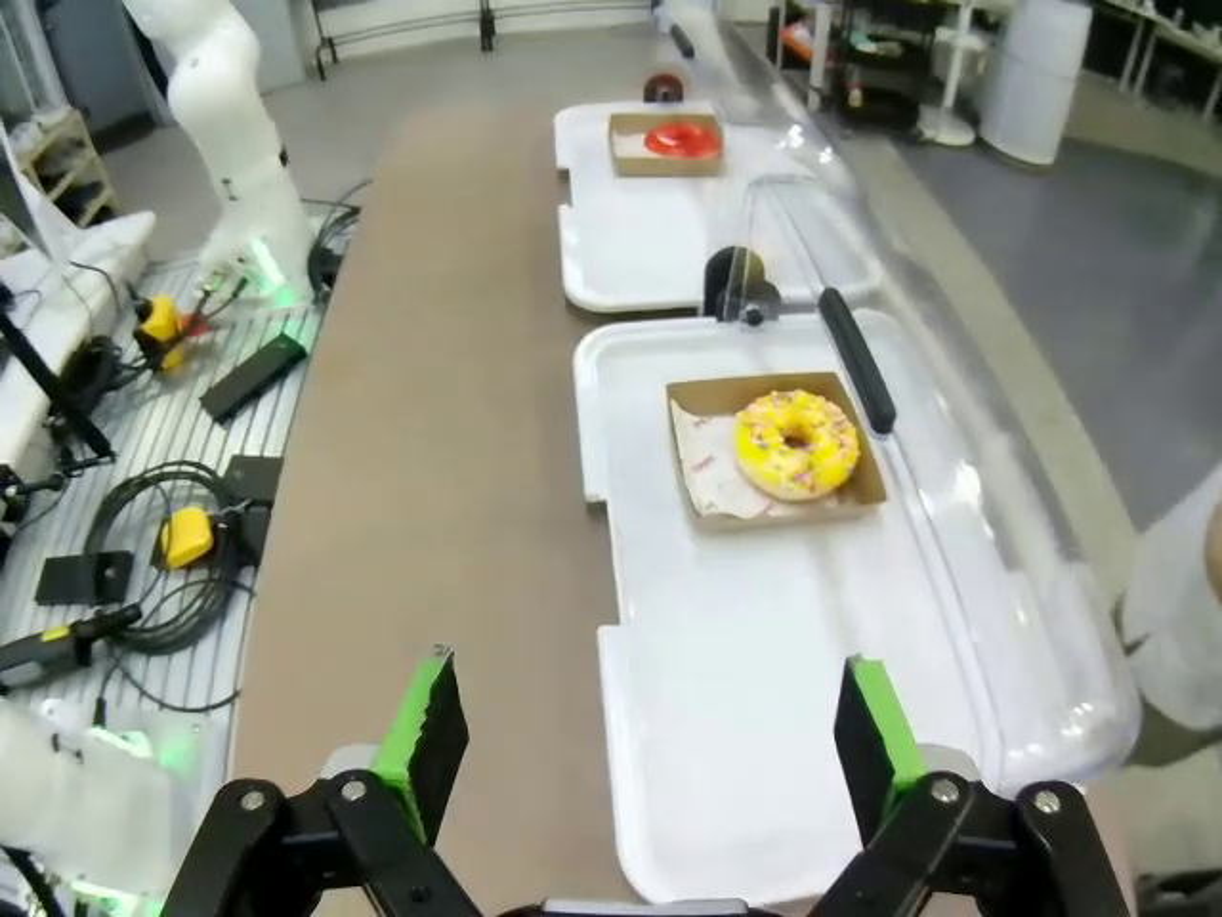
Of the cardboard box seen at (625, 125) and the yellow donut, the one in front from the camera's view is the yellow donut.
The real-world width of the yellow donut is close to 9.0 cm.
